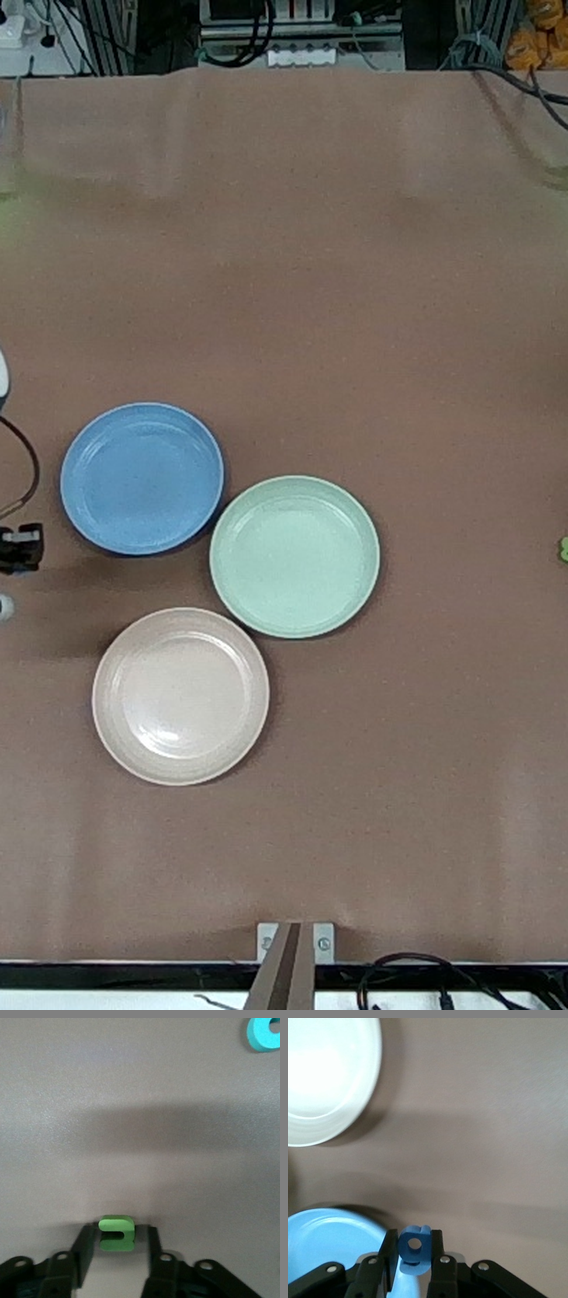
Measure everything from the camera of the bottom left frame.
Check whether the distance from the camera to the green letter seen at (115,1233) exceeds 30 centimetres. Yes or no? No
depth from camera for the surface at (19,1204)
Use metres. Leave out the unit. 0.153
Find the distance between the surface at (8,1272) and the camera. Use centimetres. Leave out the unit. 9.9
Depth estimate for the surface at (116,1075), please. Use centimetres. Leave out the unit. 14.2
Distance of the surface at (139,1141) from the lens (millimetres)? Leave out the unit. 149
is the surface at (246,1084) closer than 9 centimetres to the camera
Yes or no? No
